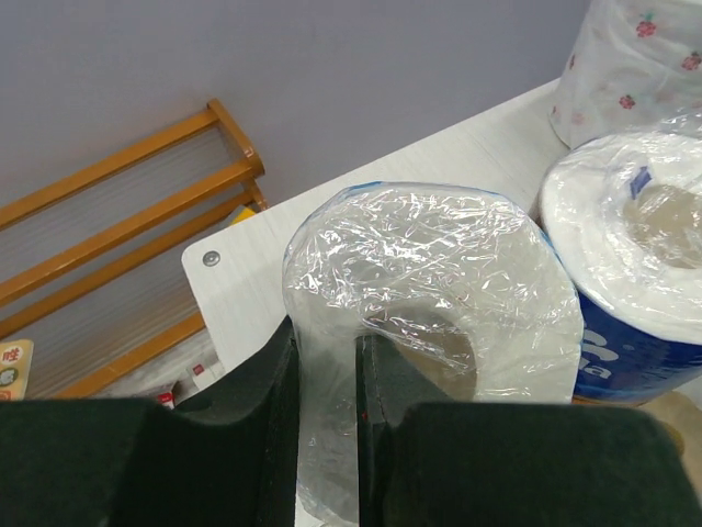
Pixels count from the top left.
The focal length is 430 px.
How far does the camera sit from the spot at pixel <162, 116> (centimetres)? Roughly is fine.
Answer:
43 centimetres
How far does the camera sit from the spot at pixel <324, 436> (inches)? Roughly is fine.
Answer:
5 inches
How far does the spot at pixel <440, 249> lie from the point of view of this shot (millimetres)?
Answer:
140 millimetres
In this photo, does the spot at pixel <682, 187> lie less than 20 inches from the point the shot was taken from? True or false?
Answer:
true
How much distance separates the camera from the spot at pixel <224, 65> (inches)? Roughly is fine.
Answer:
17 inches
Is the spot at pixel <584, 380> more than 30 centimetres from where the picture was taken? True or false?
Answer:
false
